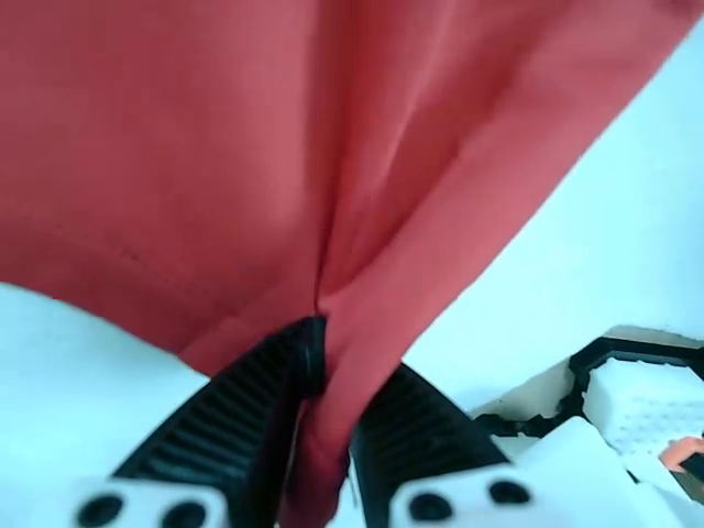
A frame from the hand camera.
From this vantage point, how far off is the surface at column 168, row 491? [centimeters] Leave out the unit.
7.4
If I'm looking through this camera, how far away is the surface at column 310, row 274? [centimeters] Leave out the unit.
13.4
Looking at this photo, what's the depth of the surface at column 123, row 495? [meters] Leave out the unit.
0.073
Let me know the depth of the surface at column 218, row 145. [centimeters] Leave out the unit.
11.6
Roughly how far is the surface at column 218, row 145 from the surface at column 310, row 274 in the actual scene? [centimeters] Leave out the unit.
4.0
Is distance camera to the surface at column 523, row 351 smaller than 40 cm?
yes
